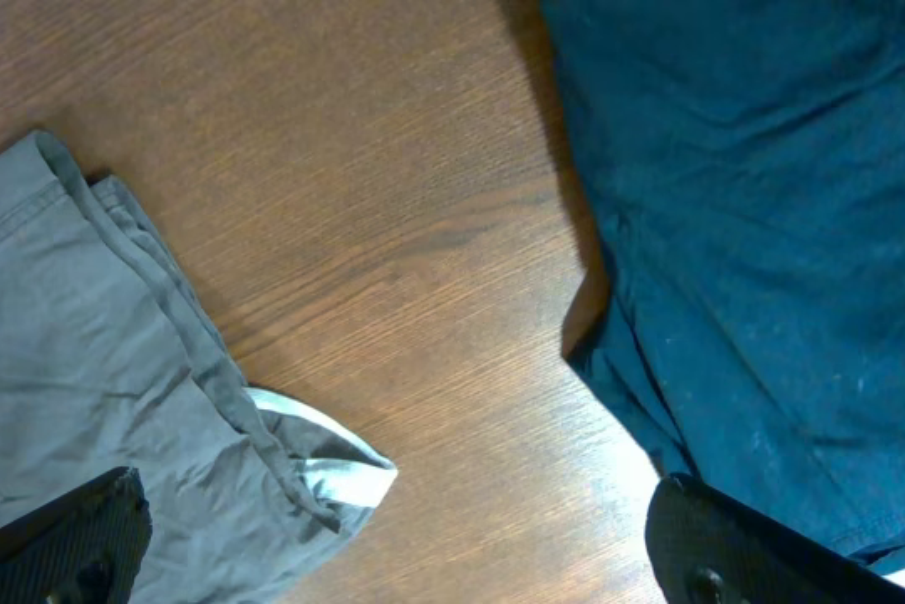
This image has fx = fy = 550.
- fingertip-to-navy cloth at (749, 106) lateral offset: 17.2 cm right
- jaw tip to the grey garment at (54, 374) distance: 31.6 cm
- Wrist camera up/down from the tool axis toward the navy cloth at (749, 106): Up
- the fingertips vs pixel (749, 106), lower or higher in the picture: Lower
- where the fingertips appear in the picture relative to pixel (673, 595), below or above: Above
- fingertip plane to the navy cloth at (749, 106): 20.9 cm
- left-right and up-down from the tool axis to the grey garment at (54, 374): 21.2 cm left and 10.8 cm down
